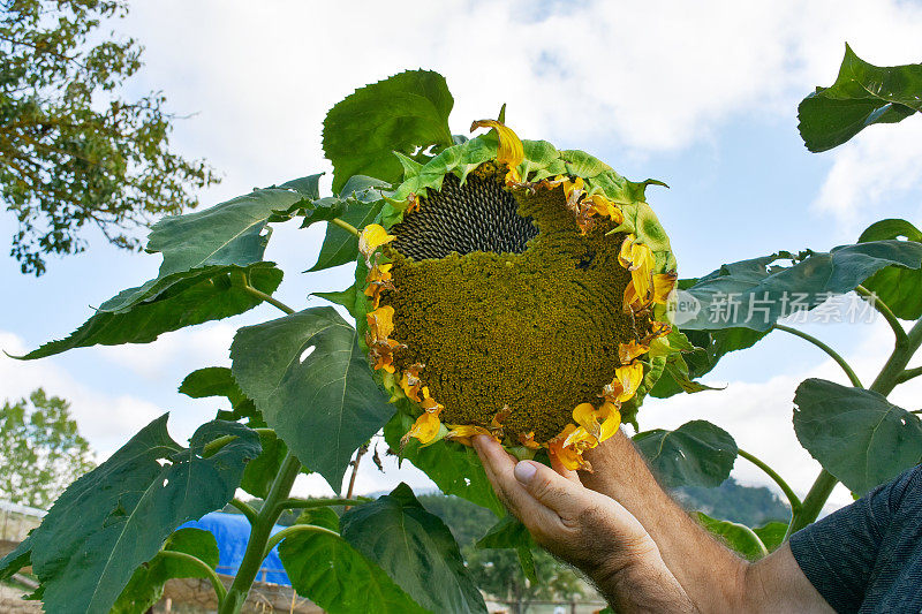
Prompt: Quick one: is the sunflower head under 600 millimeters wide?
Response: yes

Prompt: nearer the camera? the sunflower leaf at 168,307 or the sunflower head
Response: Pretty sure it's the sunflower head.

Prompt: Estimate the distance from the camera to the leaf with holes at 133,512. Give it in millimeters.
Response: 1128 millimeters, roughly.

